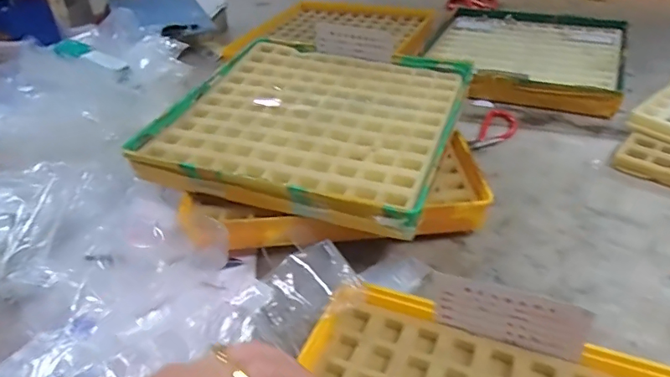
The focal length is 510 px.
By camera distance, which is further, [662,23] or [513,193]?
[662,23]

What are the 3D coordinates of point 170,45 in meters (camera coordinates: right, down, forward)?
(-0.230, -0.200, 0.707)

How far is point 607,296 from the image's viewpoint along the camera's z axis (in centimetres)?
39.9

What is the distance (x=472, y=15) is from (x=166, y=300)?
705 millimetres

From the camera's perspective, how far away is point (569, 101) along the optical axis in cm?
61.6

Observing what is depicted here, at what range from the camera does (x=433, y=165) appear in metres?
0.436

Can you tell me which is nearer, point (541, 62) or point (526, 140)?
point (526, 140)

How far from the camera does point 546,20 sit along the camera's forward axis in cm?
82.0

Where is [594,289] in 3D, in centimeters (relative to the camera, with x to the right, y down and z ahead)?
(20.8, 8.1, 40.5)

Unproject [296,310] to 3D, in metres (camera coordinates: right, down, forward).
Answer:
(-0.027, 0.086, 0.358)

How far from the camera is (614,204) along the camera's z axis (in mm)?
486

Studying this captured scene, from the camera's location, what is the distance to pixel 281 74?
1.900 feet

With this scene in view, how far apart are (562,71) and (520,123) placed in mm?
113

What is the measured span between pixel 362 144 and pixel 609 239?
23.6 centimetres

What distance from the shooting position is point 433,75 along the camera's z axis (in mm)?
566

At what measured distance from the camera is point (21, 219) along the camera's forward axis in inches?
17.24

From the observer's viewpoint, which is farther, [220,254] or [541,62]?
[541,62]

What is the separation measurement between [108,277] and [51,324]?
0.169 feet

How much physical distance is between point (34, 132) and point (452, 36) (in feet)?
1.976

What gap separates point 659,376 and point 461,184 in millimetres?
218

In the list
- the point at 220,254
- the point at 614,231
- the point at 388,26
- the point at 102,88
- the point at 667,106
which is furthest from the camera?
the point at 388,26

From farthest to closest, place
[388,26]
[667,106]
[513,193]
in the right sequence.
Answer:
[388,26], [667,106], [513,193]

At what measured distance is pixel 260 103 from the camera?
53.0 cm
